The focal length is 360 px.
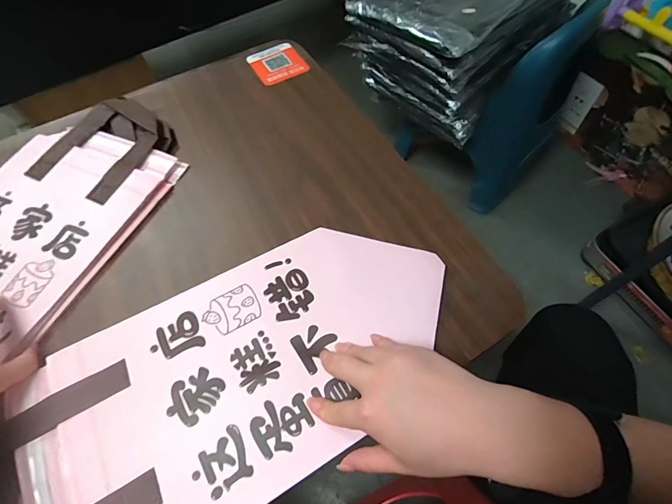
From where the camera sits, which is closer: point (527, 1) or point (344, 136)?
point (344, 136)

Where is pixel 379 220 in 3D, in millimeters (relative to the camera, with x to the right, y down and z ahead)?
(54, -38, 433)

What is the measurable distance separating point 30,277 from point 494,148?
0.985 meters

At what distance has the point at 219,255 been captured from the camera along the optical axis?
43.1 cm

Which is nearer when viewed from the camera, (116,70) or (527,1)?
(527,1)

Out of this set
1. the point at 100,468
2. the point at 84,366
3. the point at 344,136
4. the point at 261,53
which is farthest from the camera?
the point at 261,53

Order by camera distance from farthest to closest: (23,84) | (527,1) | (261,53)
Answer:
(23,84) > (527,1) > (261,53)

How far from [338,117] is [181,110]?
24.0cm

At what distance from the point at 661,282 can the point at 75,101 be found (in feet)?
5.536

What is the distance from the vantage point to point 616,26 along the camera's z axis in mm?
900

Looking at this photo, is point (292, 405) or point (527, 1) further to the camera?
point (527, 1)

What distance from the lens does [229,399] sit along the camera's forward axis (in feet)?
1.126

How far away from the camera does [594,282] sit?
3.192ft

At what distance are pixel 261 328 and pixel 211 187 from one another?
21.0cm

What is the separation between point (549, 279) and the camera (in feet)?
3.404

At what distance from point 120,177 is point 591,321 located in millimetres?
672

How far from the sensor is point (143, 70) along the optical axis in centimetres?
121.2

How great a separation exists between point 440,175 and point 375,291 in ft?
2.944

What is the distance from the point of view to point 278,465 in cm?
31.9

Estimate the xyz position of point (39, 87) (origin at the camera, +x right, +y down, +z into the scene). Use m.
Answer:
(-0.857, -0.481, 1.073)

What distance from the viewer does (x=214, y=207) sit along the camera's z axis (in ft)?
1.511

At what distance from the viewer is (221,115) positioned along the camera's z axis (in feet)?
1.773

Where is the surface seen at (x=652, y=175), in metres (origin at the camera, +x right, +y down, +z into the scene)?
(0.943, -0.228, 1.013)
